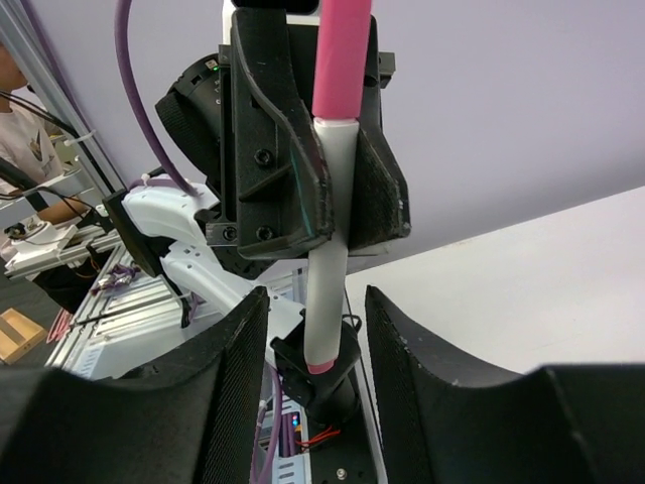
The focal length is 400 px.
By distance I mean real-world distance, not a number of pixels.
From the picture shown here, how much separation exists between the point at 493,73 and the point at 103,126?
592mm

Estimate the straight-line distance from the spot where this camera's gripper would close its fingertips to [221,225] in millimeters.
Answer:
51

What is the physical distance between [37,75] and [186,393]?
625 millimetres

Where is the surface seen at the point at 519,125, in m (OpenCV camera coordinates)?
(0.329, -0.194, 0.648)

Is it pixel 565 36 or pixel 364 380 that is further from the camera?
pixel 565 36

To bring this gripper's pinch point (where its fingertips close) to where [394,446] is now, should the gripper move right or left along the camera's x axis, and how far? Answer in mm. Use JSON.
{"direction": "right", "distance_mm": 20}

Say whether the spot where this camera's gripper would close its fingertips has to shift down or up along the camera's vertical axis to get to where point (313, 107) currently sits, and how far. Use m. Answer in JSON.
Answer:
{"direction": "up", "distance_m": 0.056}

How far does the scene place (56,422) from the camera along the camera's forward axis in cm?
3.6

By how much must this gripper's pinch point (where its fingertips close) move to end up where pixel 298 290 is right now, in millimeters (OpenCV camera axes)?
(-37, 65, 556)

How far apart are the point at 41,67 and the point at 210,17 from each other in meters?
0.229

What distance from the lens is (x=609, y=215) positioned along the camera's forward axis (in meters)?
0.631

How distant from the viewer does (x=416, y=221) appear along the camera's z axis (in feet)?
2.398

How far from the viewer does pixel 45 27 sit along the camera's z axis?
505mm

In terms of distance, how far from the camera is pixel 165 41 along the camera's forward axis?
52.6 cm

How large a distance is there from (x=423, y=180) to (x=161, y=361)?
654 millimetres

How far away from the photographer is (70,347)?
30.16 inches

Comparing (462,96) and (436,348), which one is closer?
(436,348)

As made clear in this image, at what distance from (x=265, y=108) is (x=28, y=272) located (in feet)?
4.187

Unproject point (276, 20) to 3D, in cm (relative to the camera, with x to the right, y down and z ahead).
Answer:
(-1.7, -8.6, 15.1)

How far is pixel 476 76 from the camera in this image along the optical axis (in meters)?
0.597

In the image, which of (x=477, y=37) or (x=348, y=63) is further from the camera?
(x=477, y=37)

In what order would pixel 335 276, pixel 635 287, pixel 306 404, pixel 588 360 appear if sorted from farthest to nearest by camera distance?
pixel 635 287 → pixel 588 360 → pixel 306 404 → pixel 335 276

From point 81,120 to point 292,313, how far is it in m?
0.420

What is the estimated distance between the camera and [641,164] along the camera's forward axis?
28.04 inches

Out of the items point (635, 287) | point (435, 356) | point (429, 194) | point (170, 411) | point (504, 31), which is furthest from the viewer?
point (429, 194)

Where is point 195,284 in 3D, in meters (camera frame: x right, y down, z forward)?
(-0.148, 0.049, 0.465)

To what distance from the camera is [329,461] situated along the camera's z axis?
436mm
